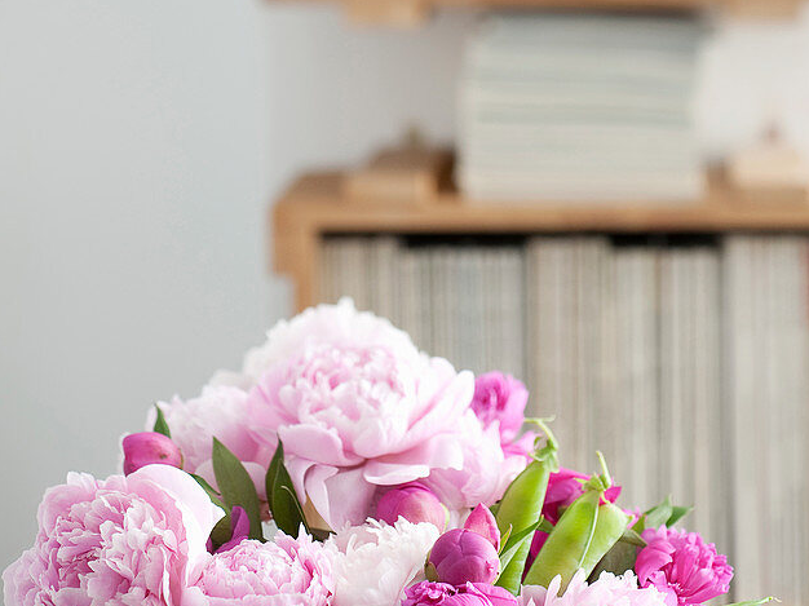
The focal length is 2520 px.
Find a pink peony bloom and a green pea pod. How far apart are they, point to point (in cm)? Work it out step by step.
Pink peony bloom: pixel (366, 415), depth ≈ 121.0 cm
Green pea pod: pixel (524, 512), depth ≈ 122.9 cm
Gap in the image plane ≈ 9.0 cm
Depth gap = 122.9 − 121.0 = 1.9 cm
Total distance = √(gap in the image plane² + depth gap²) = √(9.0² + 1.9²) = 9.2 cm
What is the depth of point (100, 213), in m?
1.84
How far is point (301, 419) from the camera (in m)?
1.23
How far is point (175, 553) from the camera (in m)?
1.13
